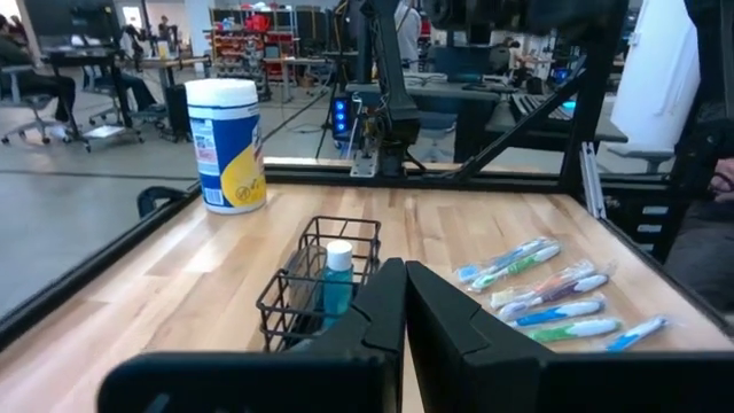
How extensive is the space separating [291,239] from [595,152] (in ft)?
2.002

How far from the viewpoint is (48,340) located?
373 mm

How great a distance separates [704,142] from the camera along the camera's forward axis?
71.6cm

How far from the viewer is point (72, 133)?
3.638 metres

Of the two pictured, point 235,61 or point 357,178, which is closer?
point 357,178

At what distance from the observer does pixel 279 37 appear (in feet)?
14.425

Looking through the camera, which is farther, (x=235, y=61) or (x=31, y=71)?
(x=235, y=61)

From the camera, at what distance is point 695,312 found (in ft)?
1.436

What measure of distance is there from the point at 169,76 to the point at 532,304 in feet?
14.255

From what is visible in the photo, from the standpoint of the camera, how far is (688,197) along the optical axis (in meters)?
0.771

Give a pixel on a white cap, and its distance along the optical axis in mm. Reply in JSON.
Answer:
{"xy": [338, 251], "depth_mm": 350}

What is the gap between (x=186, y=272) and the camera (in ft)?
1.594

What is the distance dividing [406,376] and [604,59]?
0.649 m

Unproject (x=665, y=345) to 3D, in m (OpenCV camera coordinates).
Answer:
(0.313, 0.144, 0.389)

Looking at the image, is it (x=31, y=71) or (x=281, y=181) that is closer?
(x=281, y=181)

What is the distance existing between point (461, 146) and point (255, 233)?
795 mm

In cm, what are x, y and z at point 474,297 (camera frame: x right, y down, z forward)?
(12.7, 10.7, 45.5)

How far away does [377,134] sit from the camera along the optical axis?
29.02 inches
